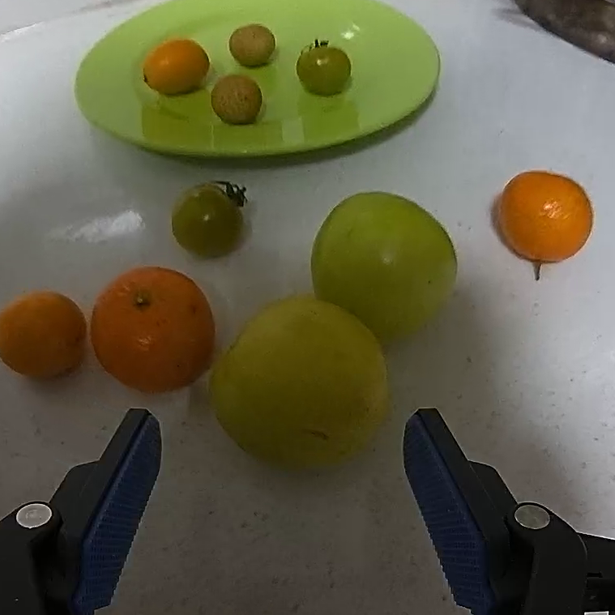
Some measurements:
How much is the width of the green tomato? 2.9 cm
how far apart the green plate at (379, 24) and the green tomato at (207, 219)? 21.2 cm
